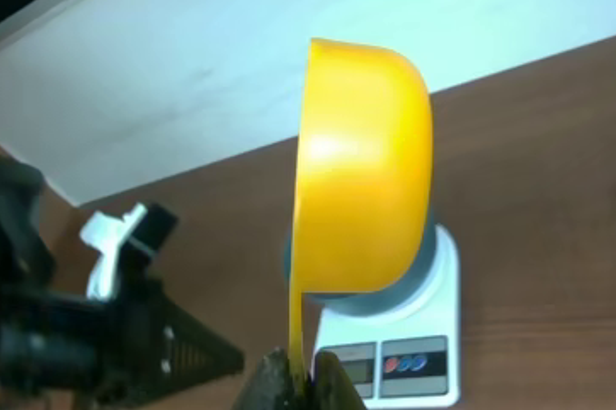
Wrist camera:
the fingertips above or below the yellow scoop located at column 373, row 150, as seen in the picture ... below
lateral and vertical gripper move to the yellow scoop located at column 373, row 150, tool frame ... 0.012 m right, 0.033 m up
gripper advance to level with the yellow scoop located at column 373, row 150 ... 0.023 m
